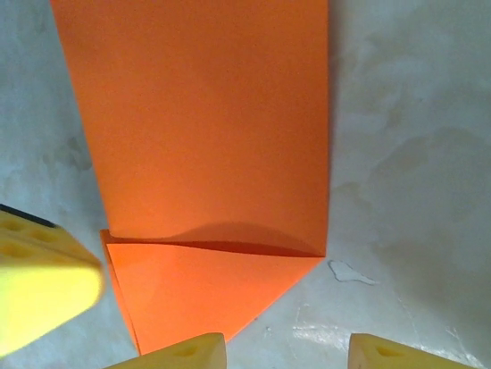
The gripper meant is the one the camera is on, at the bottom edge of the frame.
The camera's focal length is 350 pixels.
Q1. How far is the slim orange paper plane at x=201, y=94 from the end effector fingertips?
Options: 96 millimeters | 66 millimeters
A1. 96 millimeters

